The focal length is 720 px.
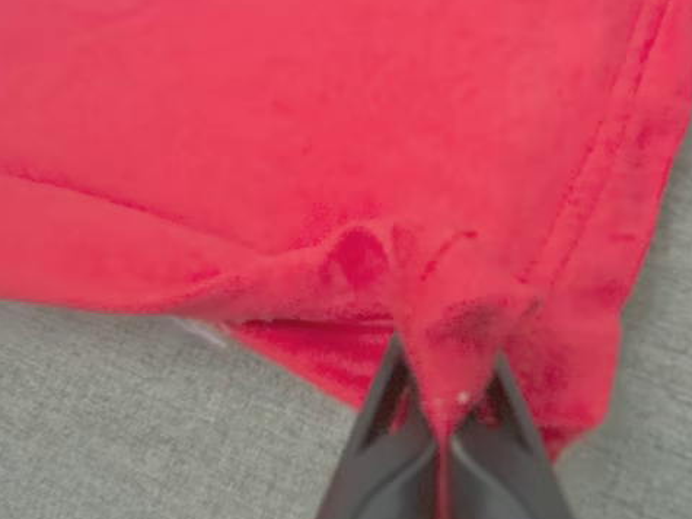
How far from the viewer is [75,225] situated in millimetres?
188

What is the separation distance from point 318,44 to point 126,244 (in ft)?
0.233

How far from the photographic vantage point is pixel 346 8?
0.195 metres

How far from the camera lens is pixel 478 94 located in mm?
172

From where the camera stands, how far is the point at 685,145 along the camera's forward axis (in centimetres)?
15.3

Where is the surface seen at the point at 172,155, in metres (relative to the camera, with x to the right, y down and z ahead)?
(-0.044, -0.027, 0.193)

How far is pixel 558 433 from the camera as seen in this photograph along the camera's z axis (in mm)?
133

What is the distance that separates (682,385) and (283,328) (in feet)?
0.274

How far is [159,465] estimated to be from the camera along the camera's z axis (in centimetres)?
17.0

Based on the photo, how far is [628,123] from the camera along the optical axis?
0.156 m

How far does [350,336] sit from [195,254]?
0.163 feet

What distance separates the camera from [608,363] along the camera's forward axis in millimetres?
138

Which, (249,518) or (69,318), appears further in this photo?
(69,318)

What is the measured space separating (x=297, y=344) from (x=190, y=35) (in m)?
0.101

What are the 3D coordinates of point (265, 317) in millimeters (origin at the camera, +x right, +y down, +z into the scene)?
(-17, 12, 153)

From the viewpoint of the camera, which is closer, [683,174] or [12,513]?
[683,174]

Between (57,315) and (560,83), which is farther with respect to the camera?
(57,315)

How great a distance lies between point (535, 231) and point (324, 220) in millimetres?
50

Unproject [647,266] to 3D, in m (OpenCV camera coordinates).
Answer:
(0.064, 0.001, 0.147)

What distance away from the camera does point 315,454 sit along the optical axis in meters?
0.157

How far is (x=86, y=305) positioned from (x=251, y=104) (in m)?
0.065
